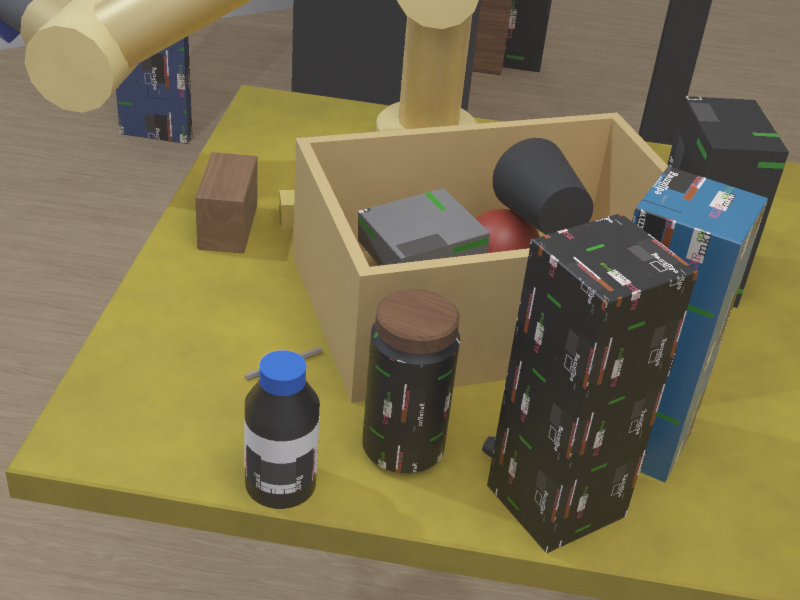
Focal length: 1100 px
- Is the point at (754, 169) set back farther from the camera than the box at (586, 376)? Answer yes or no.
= Yes.
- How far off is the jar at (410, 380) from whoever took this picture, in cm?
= 73.0
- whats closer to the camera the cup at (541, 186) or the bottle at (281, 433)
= bottle
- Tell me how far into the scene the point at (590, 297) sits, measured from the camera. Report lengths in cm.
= 62.4
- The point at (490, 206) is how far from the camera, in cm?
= 101.6
